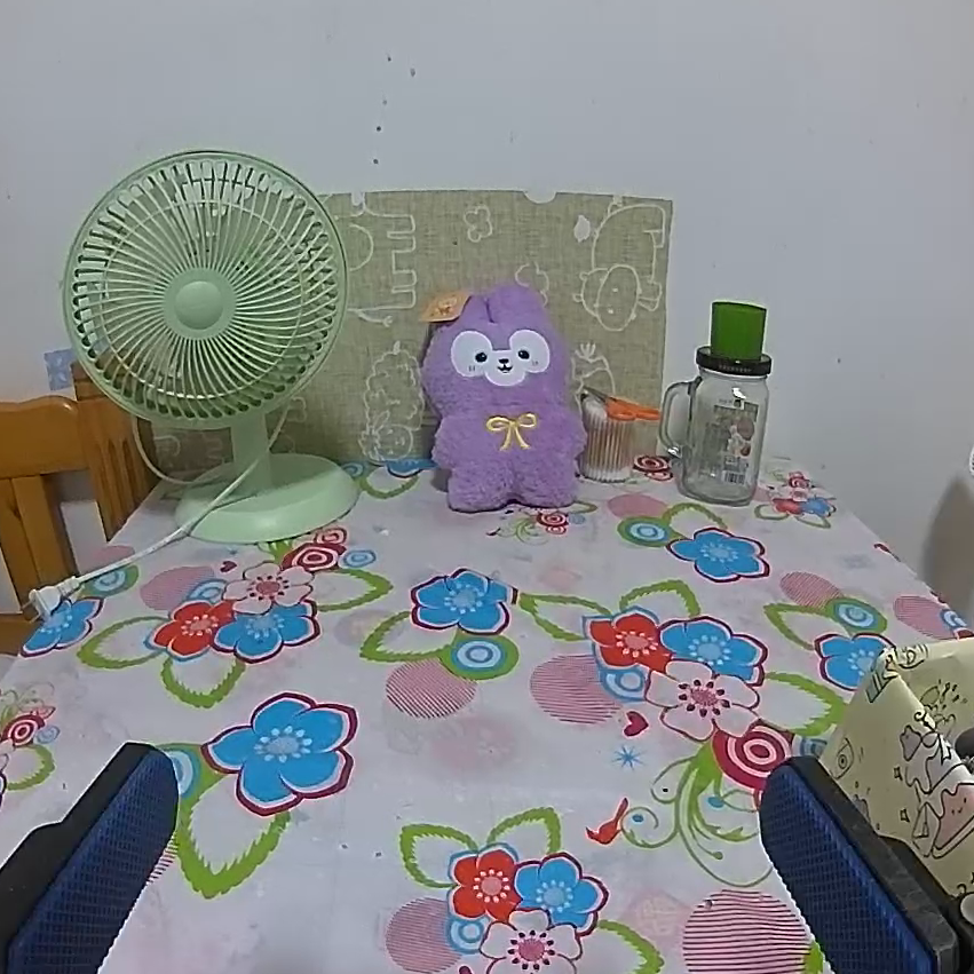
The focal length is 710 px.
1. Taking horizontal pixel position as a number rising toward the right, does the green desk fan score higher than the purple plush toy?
no
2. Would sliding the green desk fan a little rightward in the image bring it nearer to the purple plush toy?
yes
